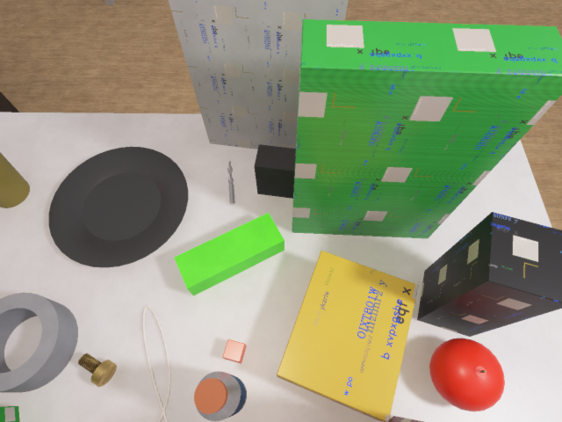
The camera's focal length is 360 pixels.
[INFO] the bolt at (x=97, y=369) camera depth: 44 cm.
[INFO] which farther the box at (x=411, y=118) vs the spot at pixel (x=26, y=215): The spot at pixel (x=26, y=215).
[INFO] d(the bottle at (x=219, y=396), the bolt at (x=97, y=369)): 20 cm.
